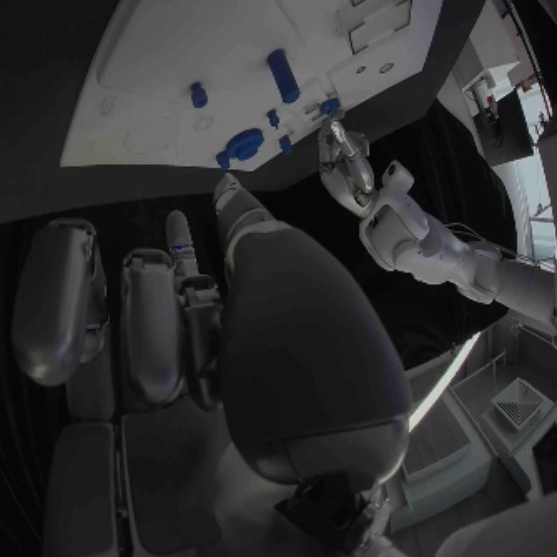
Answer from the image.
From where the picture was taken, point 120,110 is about 13.5 cm away.
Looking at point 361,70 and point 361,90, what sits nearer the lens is point 361,70.
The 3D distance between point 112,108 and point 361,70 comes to 29.1 cm.
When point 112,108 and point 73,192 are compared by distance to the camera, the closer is point 112,108.
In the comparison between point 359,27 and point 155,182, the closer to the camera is point 359,27.
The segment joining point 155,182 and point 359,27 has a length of 32.7 cm.
